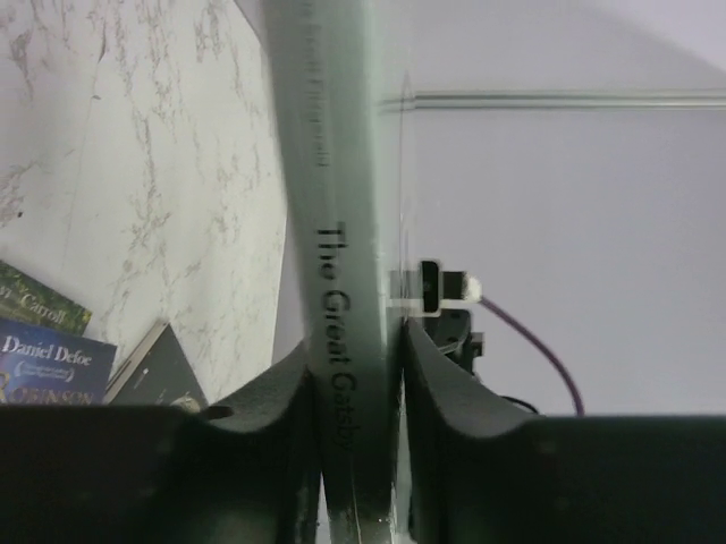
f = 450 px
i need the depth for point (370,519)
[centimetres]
Estimated at 11.8 cm.
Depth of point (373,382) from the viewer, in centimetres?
I'd estimate 10.1 cm.
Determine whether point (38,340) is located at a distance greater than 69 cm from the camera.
no
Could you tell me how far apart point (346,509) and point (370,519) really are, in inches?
Around 0.3 in.
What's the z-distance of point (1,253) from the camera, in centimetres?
That's 34.2 cm.
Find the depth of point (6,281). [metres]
It's 0.332 m away.
